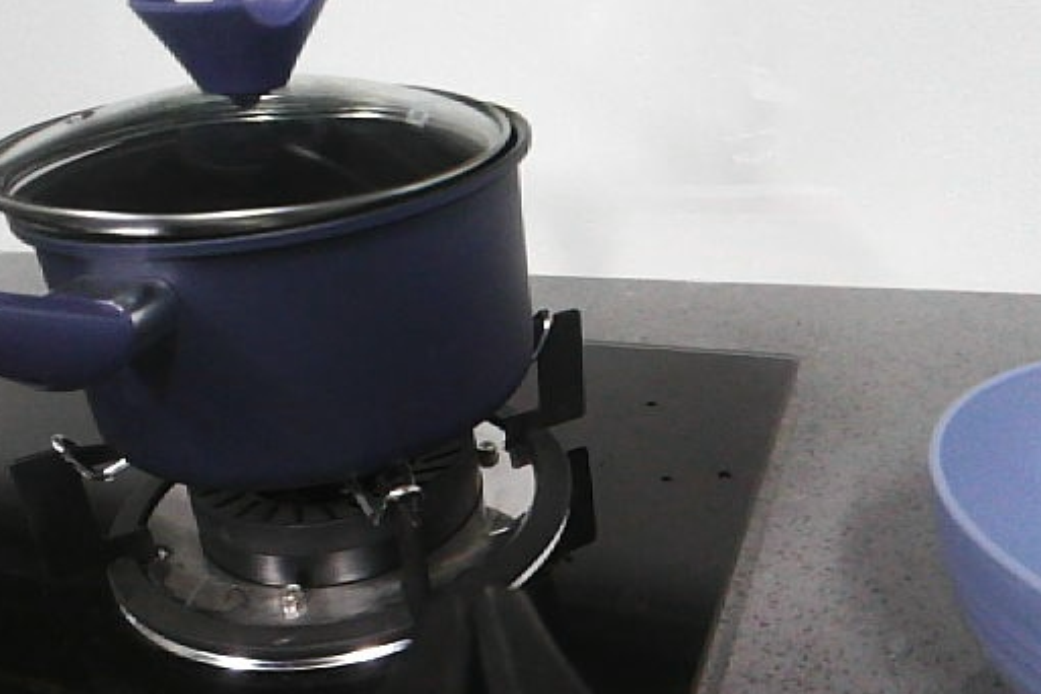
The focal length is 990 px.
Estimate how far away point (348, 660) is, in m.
0.31
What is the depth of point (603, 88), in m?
0.56
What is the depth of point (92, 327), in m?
0.25
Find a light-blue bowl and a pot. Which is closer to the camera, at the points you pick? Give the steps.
Light-blue bowl: at (1025, 457), depth: about 30.1 cm
Pot: at (285, 260), depth: about 26.5 cm
Comparison: 26.5 < 30.1
Closer to the camera: pot
